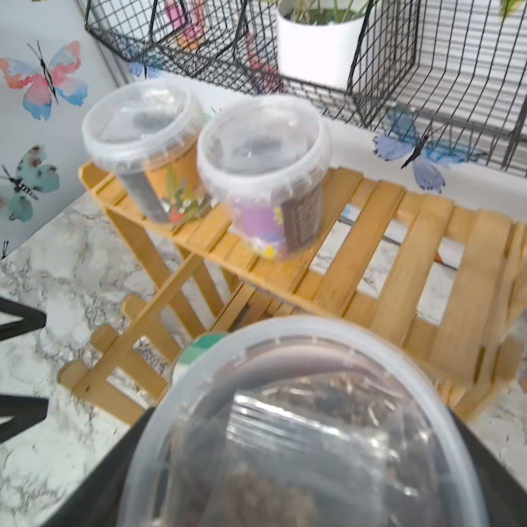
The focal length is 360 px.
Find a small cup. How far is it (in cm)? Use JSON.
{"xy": [264, 144], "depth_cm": 18.6}
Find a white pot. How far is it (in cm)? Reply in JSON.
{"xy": [314, 48], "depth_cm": 28.1}
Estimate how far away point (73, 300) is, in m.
0.557
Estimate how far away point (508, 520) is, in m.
0.061
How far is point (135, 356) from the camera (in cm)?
37.3
